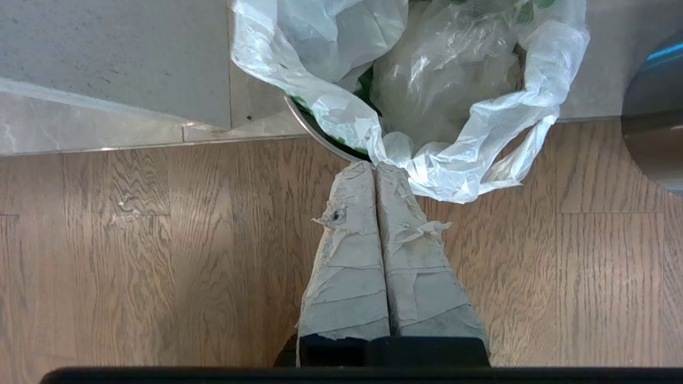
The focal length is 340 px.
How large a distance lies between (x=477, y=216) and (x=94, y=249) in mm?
763

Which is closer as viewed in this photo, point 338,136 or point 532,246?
point 338,136

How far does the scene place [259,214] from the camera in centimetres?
62.3

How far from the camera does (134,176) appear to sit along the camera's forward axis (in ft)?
2.256

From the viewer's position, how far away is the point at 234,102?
61.9 cm

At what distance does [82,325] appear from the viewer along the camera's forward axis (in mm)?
745

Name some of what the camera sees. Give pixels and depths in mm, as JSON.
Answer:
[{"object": "trash bag", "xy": [443, 80], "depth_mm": 278}]

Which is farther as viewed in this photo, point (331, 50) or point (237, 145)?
point (237, 145)

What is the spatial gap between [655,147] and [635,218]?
0.357 feet

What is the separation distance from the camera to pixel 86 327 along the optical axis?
0.744 meters

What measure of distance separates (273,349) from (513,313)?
1.378ft

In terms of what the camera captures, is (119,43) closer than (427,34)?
No

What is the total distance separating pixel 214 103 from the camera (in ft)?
1.846

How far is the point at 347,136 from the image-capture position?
0.242 meters

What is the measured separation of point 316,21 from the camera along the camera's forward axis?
0.246m

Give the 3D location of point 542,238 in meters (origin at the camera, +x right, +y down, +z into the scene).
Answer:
(0.298, 0.067, 0.507)

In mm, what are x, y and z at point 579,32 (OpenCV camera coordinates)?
(148, -101, 212)

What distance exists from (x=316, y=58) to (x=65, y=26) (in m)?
0.273
